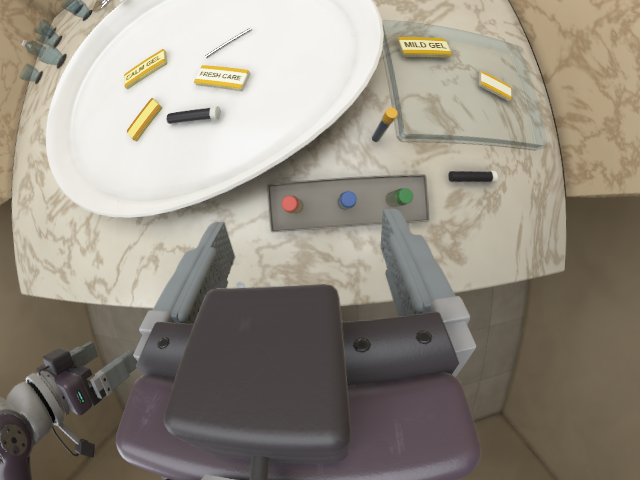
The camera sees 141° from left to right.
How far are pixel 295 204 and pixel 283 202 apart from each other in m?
0.019

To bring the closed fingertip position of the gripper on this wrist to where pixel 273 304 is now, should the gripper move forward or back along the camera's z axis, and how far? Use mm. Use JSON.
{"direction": "back", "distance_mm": 106}

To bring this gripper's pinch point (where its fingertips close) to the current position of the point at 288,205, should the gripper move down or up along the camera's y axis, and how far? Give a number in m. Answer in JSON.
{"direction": "up", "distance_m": 0.049}

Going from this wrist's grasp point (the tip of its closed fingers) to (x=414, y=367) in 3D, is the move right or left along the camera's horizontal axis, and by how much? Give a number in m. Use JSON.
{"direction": "right", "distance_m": 0.034}

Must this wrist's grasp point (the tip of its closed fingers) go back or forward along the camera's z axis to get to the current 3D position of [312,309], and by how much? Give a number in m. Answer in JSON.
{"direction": "back", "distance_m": 0.108}

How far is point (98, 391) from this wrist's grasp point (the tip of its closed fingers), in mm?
329

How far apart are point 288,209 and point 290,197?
1.8 centimetres

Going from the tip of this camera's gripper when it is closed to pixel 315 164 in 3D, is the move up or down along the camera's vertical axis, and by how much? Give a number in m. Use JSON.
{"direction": "up", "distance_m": 0.137}

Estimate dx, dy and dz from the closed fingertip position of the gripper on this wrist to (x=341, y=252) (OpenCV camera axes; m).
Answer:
(0.050, 0.027, 0.325)

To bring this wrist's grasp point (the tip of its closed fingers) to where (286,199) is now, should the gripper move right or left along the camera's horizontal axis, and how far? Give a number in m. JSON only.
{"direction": "left", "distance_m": 0.041}

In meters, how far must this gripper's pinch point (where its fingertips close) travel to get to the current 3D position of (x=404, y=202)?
0.271

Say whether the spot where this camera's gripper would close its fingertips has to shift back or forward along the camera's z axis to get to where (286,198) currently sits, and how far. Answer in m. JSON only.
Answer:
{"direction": "forward", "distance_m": 0.229}

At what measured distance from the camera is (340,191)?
0.470 m

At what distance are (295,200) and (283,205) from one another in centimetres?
2.0

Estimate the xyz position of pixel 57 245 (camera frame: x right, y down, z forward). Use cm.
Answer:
(-80.3, 1.7, 50.4)

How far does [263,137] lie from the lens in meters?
0.458

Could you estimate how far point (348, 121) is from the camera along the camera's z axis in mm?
461

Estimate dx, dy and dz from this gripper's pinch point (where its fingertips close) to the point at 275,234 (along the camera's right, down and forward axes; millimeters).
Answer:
(-74, -7, 326)

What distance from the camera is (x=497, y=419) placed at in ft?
4.595

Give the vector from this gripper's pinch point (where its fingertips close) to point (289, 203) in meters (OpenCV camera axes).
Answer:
(-0.036, -0.052, 0.230)
